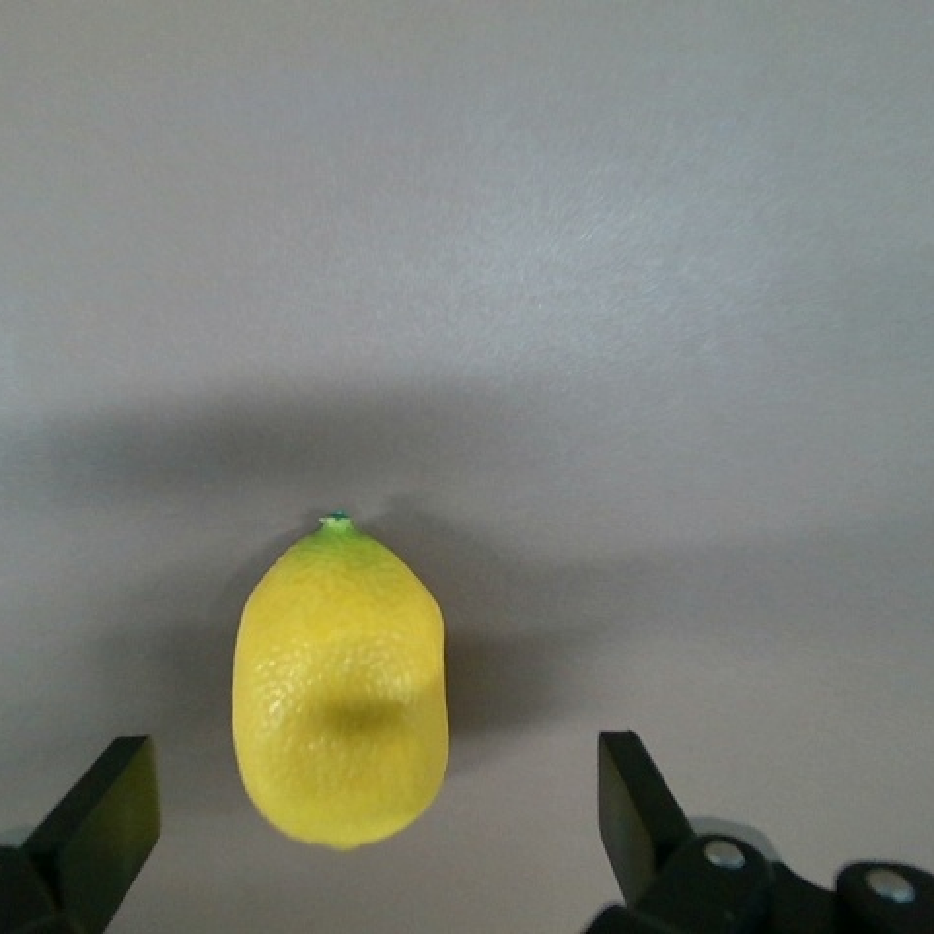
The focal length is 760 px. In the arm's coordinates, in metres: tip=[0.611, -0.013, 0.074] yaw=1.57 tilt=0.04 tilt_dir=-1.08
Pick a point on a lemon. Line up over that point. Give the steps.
Lemon: at (341, 683)
Where the gripper would land: (388, 691)
Offset right in the picture ≈ -0.012 m
Offset up in the picture ≈ 0.002 m
Picture right, in the arm's axes = (cos(yaw), sin(yaw)) = (cos(1.57), sin(1.57)) = (0.001, 1.000)
Picture up, in the arm's axes = (-sin(yaw), cos(yaw)) = (-1.000, 0.001)
Move = offset right * picture right + offset up * picture up = -0.012 * (0.001, 1.000) + 0.002 * (-1.000, 0.001) = (-0.002, -0.012) m
Goal = tip + move = (0.611, -0.013) + (-0.002, -0.012) = (0.609, -0.025) m
Length of the move = sqrt((-0.002)^2 + (-0.012)^2) = 0.012 m
Already lined up (within 0.02 m)? 0.012 < 0.02, so yes
